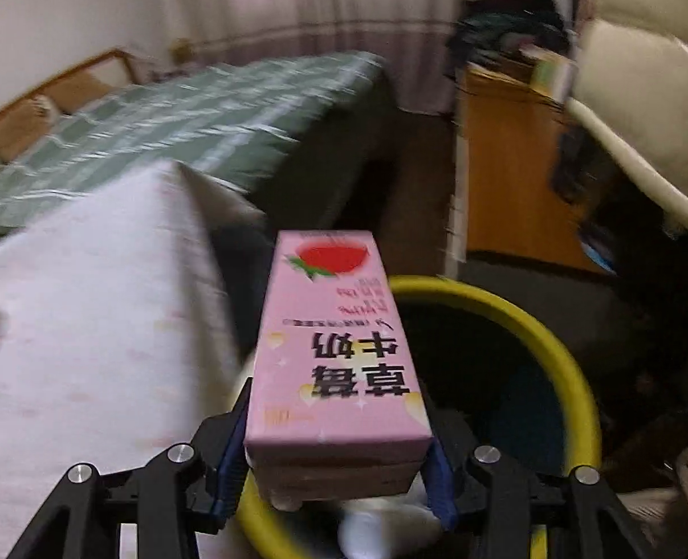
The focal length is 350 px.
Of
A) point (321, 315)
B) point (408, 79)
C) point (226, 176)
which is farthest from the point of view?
point (408, 79)

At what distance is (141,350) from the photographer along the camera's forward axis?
179 mm

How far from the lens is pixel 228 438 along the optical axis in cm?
7.8

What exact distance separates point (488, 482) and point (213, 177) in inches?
28.80

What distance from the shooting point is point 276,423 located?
0.256 ft

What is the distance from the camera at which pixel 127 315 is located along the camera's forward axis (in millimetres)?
200

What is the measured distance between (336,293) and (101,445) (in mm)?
148

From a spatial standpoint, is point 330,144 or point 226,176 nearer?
point 226,176

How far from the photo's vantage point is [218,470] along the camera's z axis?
6.7cm

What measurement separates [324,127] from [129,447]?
3.447ft

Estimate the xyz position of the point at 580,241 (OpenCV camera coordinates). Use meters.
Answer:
(0.384, -0.067, 0.473)

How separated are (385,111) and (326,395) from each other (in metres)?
1.88

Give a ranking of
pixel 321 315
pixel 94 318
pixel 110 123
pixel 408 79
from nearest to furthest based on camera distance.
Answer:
pixel 321 315
pixel 94 318
pixel 110 123
pixel 408 79

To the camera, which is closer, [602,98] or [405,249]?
[602,98]

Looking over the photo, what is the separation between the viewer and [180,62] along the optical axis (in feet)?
8.52

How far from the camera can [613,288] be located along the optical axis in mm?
422

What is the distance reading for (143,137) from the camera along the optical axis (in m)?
1.09

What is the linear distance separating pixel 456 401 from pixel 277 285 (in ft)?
0.82

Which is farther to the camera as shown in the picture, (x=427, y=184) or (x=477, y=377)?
(x=427, y=184)

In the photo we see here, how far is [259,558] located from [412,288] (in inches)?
8.40

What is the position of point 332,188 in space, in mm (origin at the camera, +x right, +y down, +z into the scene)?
(-37, -311, 1166)

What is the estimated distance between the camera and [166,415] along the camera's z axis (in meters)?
0.15

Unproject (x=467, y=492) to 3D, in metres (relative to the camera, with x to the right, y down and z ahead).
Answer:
(0.028, 0.046, 0.063)
